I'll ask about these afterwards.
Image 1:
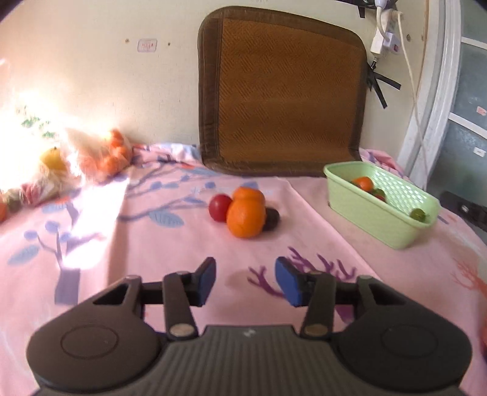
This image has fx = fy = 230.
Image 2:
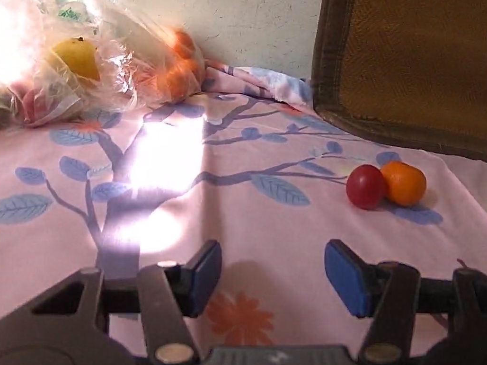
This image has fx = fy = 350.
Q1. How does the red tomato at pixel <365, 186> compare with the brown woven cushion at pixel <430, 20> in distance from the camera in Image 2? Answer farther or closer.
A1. Closer.

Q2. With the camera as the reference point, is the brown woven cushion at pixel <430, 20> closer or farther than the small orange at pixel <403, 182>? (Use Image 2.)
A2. Farther.

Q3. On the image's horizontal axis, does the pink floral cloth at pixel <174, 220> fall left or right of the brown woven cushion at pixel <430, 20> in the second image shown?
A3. Left.

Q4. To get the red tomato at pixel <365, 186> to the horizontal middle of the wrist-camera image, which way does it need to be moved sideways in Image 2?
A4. Left.

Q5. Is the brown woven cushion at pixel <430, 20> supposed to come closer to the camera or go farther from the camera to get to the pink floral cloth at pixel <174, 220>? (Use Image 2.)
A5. Closer.

